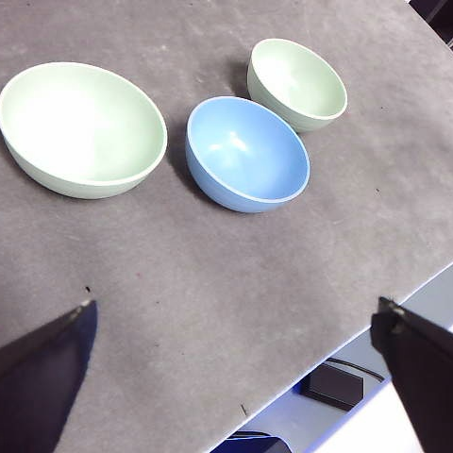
Is the blue bowl at (248, 154) on the left or right of the gripper as seen in the photo?
Right, no doubt.
How far should the end effector advance along its axis to be level with the blue bowl at (248, 154)?
The blue bowl at (248, 154) is 377 millimeters ahead.
